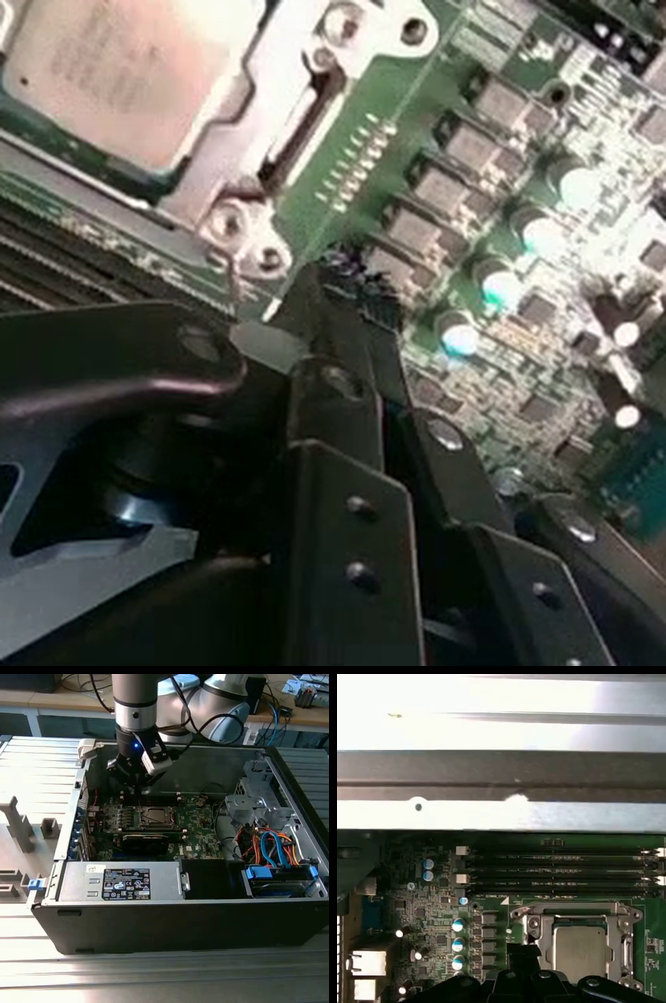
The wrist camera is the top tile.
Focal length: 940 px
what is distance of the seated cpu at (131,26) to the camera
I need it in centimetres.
17.6 centimetres
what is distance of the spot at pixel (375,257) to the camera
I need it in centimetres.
20.1 centimetres
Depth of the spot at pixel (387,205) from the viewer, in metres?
0.203 metres
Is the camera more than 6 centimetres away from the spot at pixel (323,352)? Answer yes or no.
yes
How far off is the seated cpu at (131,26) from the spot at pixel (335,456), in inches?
4.4 inches
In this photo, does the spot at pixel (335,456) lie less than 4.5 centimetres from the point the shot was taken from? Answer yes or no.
no
